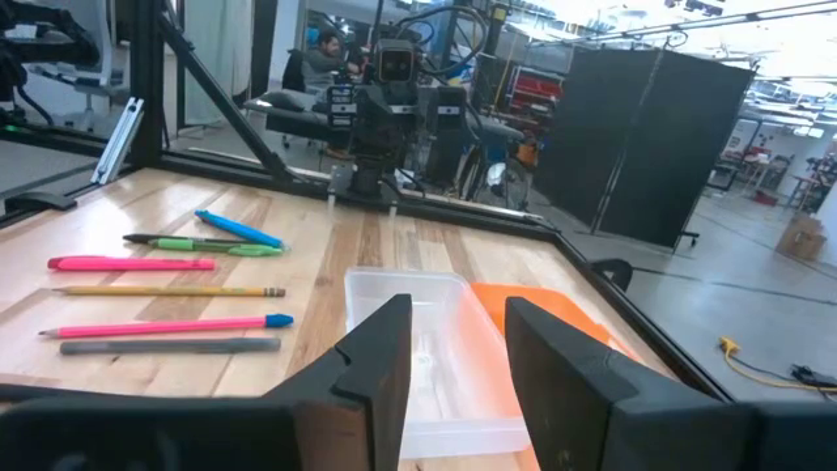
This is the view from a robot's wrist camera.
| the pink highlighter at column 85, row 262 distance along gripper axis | 26.9 cm |
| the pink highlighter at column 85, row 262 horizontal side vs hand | Left |
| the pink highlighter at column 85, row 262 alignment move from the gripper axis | Left by 32.7 cm / down by 10.5 cm |
